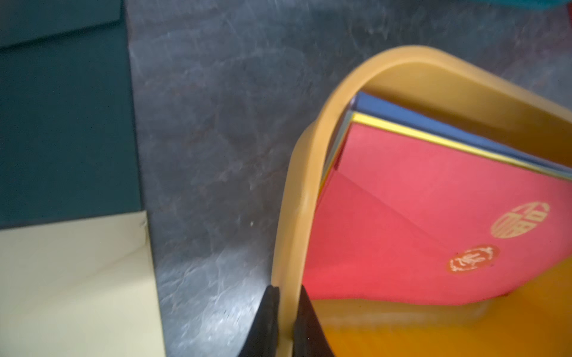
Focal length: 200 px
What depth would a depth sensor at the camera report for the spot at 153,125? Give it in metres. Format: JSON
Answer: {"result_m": 0.111}
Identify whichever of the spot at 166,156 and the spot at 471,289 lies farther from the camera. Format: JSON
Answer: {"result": "spot at 471,289"}
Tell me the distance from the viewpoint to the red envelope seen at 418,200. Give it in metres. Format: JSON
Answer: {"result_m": 0.111}
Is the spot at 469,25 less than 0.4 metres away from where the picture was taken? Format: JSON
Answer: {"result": true}
